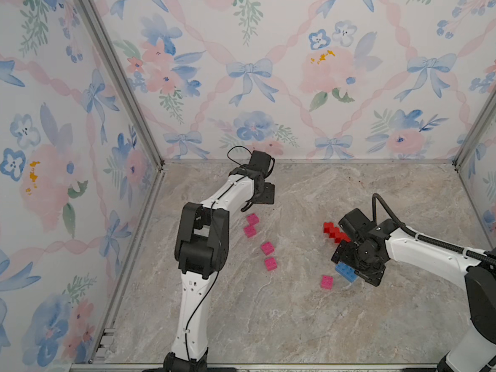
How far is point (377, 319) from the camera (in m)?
0.860
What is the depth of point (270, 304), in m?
0.884
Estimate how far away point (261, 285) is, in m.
0.920
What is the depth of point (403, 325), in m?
0.851
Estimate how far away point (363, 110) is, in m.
1.097
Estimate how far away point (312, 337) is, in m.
0.830
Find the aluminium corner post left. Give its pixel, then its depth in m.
(152, 146), 1.183 m
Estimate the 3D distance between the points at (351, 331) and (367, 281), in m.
0.147
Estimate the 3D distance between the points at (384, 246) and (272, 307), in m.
0.398
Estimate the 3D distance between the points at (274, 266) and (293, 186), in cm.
33.2
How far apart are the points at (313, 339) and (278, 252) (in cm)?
27.4
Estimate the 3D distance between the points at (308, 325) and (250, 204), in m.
0.400
